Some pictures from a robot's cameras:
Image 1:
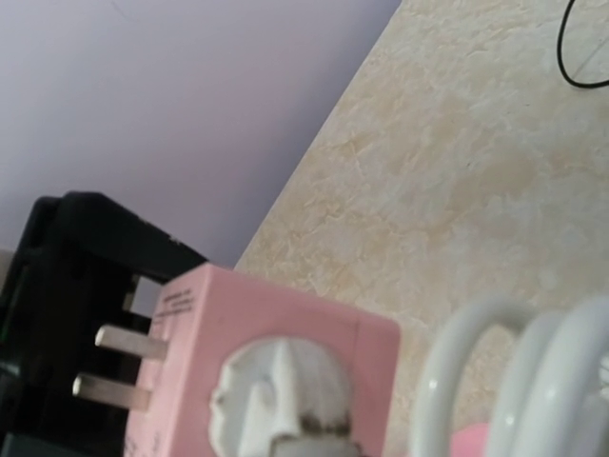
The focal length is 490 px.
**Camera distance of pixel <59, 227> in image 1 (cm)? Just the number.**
15.8

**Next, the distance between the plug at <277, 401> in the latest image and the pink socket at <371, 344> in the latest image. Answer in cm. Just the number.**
3.7

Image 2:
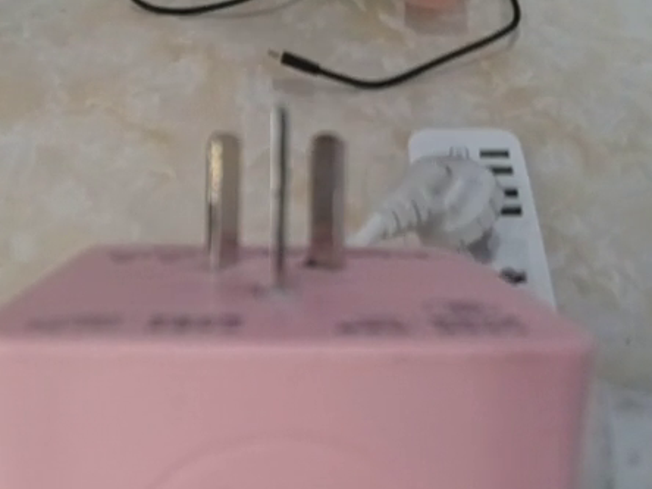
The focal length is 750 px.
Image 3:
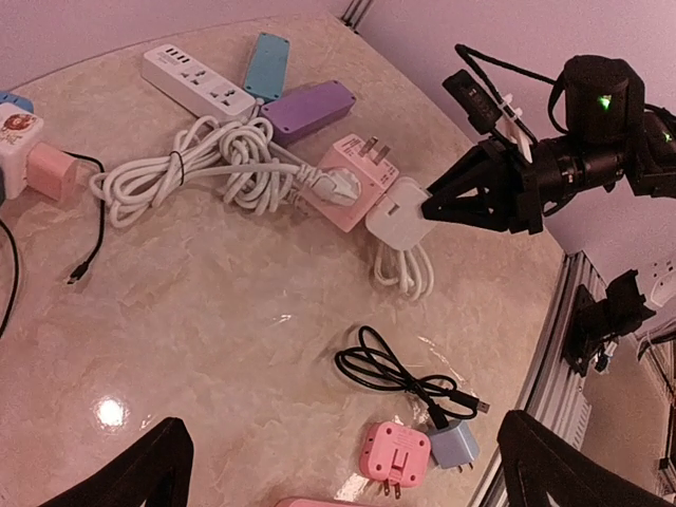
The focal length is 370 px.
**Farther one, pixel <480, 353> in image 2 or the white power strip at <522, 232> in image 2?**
white power strip at <522, 232> in image 2

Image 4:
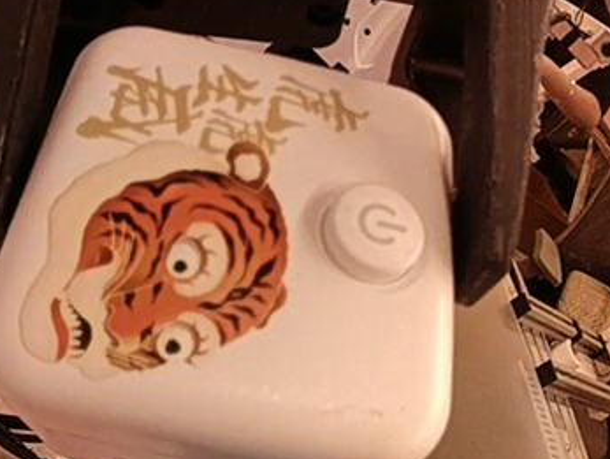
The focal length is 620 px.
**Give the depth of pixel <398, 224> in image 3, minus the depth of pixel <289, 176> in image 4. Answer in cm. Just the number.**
27.7

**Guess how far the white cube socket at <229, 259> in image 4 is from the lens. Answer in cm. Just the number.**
6.9

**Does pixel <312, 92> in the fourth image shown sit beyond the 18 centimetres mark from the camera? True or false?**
false

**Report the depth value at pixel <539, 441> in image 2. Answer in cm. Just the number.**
6.5

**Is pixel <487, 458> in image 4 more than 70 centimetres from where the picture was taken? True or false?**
false

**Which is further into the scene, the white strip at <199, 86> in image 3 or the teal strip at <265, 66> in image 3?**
teal strip

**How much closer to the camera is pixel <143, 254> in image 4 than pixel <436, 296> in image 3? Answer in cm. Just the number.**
37.4

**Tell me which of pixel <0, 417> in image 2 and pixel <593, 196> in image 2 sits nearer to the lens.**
pixel <0, 417> in image 2

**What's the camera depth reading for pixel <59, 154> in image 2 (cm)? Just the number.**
35.6

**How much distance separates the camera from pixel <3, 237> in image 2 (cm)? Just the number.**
33.2

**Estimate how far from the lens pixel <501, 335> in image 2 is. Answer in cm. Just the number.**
6.7

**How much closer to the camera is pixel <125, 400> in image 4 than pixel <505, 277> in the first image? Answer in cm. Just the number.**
28.2

